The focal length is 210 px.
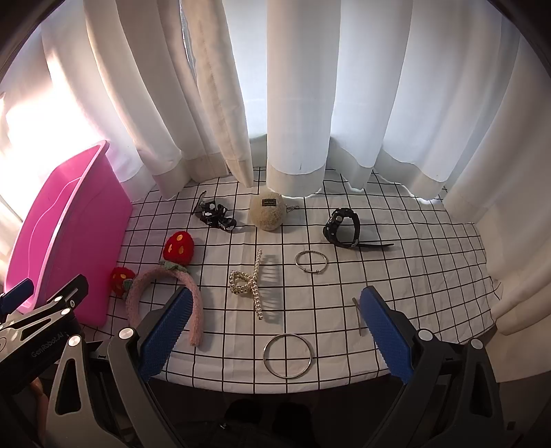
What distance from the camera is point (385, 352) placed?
0.074 meters

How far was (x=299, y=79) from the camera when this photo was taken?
0.223 meters

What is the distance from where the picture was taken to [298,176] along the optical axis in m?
0.374

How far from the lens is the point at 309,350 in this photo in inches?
10.99

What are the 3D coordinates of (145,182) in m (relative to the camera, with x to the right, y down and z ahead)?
(-0.322, -0.127, 0.440)

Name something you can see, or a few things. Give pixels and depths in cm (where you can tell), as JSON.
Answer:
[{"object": "thin bangle", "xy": [311, 263]}, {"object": "table", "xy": [413, 276], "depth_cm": 33.2}, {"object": "bigger ring bangle", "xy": [288, 356]}, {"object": "beige pompom", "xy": [269, 215], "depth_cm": 36.4}, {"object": "black ribbon clip", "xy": [215, 215], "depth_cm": 37.6}, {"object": "small hairpin", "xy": [358, 315]}]

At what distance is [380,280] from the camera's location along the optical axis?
1.096 feet

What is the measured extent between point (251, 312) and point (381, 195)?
0.368m

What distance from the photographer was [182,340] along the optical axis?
286mm

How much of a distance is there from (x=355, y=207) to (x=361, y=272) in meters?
0.142

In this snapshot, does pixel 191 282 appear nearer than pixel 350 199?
Yes

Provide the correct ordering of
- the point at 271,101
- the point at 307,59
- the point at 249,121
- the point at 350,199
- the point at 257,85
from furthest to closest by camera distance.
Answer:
1. the point at 350,199
2. the point at 249,121
3. the point at 257,85
4. the point at 271,101
5. the point at 307,59

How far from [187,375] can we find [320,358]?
0.206m

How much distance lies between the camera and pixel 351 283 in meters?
0.334

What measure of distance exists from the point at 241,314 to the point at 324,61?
0.384 metres

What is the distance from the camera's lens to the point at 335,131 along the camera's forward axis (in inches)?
15.43

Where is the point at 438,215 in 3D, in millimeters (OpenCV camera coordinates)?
(390, -45, 402)

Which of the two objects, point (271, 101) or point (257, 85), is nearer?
point (271, 101)
